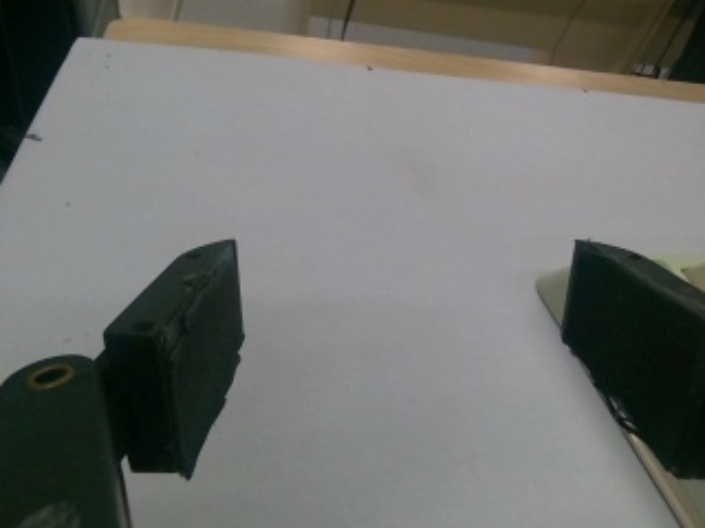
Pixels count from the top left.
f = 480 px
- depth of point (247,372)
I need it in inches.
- approximately 6.5 inches
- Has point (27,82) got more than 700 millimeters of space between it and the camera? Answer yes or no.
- yes
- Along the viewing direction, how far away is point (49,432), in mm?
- approximately 55 millimeters
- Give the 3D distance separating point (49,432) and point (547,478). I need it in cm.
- approximately 15.3 centimeters
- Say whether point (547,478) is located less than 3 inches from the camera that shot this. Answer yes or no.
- no
